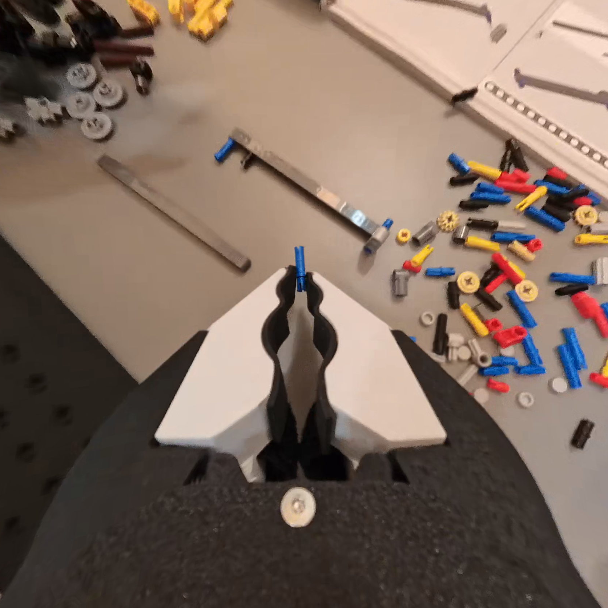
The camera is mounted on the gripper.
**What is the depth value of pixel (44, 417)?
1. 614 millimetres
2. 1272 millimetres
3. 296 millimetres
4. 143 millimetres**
4

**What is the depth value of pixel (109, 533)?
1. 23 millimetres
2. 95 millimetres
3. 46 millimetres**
3

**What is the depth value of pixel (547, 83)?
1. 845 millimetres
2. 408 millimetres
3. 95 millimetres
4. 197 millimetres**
4

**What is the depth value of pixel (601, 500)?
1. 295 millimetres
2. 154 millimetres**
2

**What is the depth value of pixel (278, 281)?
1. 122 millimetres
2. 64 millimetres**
1

